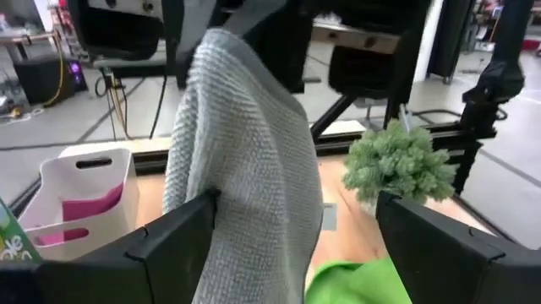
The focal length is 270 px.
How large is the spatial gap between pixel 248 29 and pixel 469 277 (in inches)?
3.92

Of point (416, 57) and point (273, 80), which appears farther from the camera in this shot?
point (416, 57)

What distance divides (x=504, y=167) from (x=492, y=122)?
188.8 cm

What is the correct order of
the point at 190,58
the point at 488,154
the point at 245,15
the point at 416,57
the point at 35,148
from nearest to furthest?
the point at 190,58 → the point at 245,15 → the point at 416,57 → the point at 488,154 → the point at 35,148

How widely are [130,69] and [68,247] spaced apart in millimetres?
747

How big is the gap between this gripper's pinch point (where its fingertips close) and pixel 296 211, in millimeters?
7

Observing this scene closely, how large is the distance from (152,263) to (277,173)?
2.07 inches

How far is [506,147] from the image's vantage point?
2.340m

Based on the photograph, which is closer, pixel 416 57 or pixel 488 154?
pixel 416 57

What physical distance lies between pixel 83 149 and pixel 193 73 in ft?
2.318

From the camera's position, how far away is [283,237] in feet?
0.347

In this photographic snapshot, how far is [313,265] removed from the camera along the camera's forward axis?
0.355 meters

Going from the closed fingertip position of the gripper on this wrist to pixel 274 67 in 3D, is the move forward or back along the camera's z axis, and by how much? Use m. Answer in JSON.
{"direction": "forward", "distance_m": 0.026}

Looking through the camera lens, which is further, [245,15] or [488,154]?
[488,154]

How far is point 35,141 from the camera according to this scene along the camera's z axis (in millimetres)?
2589

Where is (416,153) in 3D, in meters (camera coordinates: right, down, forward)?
(0.185, -0.002, 0.352)

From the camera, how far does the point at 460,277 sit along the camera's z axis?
0.066 metres

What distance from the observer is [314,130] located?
581 mm

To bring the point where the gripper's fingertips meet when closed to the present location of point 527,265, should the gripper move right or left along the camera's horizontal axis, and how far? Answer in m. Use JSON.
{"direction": "right", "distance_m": 0.039}

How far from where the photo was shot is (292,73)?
0.143 metres

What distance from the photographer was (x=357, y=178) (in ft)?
1.288

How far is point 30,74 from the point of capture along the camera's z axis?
10.443 feet

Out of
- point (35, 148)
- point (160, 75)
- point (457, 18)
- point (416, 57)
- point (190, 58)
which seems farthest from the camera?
point (457, 18)

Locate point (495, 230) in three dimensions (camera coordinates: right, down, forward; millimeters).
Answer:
(329, 112, 399)

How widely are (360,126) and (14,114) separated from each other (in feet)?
13.168

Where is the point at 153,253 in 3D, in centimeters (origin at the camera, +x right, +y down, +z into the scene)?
(-2.7, 2.3, 6.2)

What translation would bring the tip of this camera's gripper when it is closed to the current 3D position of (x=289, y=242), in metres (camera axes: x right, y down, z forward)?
(-0.003, 0.017, 0.003)
